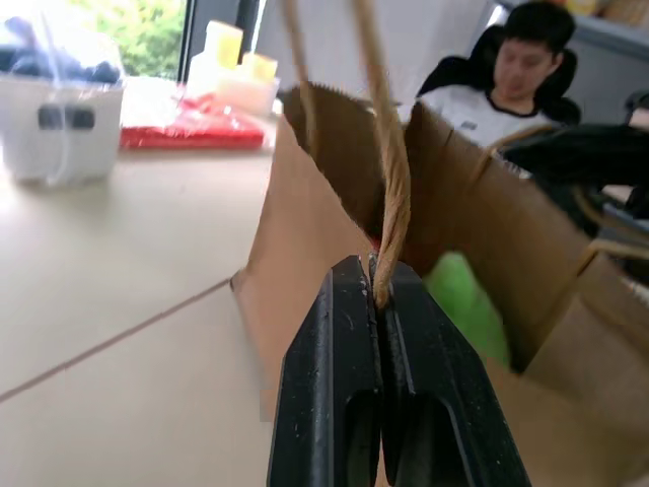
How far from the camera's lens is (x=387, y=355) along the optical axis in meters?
0.065

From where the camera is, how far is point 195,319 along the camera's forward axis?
0.862 feet

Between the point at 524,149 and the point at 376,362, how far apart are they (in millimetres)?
187

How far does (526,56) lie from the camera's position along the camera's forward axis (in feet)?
3.359

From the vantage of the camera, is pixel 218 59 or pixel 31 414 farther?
pixel 218 59

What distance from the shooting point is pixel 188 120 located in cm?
50.8

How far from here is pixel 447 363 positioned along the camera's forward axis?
0.200ft

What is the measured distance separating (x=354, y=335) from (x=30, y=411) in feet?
0.662

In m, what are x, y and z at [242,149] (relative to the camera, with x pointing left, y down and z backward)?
(0.112, -0.132, -0.556)

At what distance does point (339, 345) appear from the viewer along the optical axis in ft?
0.201

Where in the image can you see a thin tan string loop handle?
[390,192]

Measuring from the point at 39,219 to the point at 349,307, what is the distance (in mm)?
328

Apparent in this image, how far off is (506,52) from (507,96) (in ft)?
0.380

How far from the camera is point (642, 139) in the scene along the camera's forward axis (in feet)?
0.648

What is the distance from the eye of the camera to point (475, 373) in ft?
0.203

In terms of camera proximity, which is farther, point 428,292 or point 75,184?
point 75,184

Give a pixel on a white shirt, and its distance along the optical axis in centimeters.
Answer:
(475,117), 111.1 centimeters

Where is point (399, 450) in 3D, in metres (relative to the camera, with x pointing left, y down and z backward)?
(-0.012, 0.032, -0.061)

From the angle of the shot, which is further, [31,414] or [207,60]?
[207,60]
